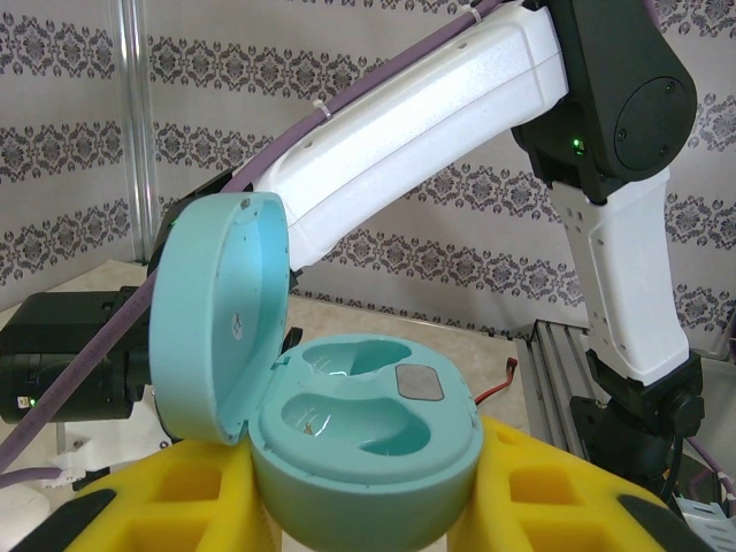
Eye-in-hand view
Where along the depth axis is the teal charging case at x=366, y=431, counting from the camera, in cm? About 8.0cm
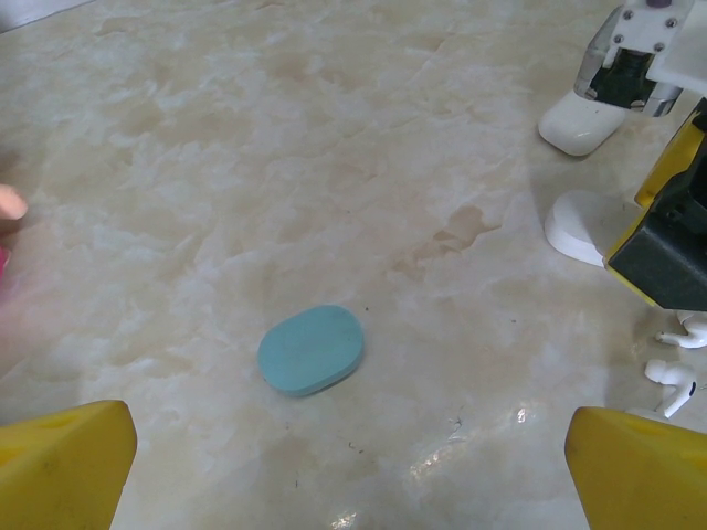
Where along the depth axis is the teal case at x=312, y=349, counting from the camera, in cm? About 23.5cm
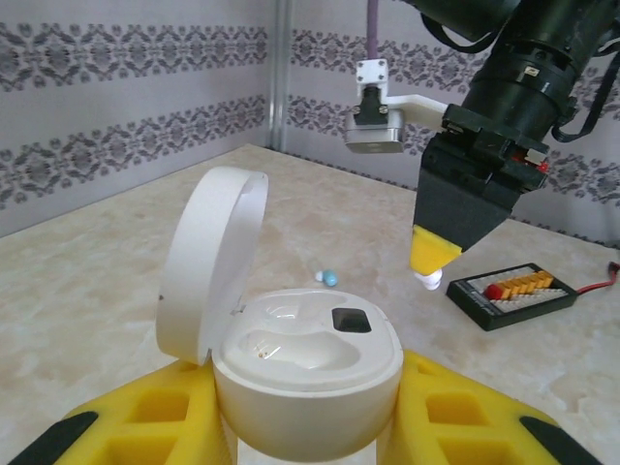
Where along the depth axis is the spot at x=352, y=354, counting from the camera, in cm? About 7.4cm
